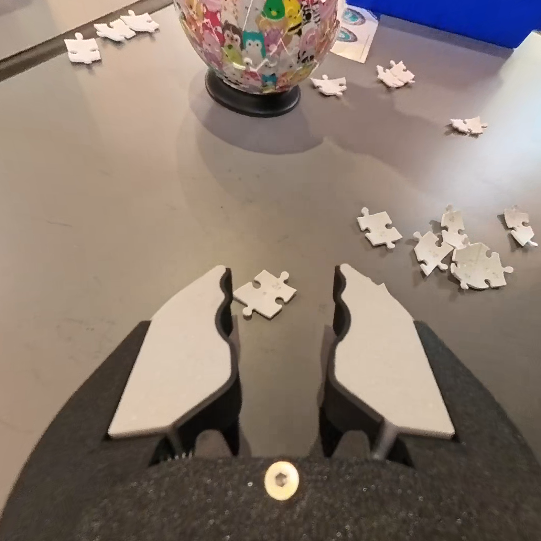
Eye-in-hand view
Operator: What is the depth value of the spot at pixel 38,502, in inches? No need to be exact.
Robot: About 2 inches.
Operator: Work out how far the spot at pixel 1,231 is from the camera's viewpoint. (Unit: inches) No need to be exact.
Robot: About 7 inches.
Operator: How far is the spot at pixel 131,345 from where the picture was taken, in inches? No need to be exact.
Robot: About 3 inches.
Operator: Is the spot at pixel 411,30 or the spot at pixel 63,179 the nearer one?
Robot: The spot at pixel 63,179.
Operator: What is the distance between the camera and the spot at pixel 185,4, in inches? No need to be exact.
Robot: About 8 inches.
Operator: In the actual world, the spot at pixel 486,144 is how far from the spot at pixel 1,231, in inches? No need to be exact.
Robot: About 16 inches.
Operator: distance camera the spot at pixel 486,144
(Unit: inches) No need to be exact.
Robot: About 11 inches.
